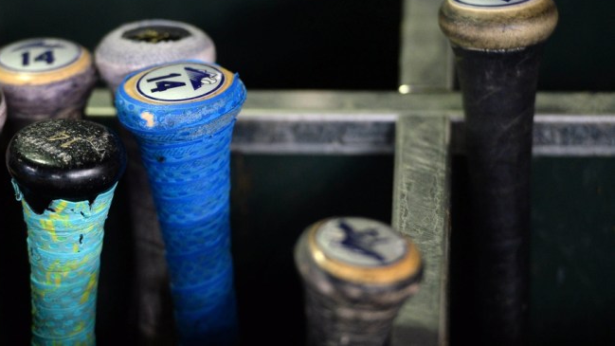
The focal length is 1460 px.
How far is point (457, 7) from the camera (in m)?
0.629
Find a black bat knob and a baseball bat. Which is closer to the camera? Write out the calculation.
Black bat knob: at (64, 160), depth: about 58.9 cm
Baseball bat: at (498, 136), depth: about 66.1 cm
Comparison: 58.9 < 66.1
Closer to the camera: black bat knob
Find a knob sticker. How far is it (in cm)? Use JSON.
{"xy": [360, 242], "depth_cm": 54.7}
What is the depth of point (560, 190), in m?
0.748
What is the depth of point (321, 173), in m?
0.754
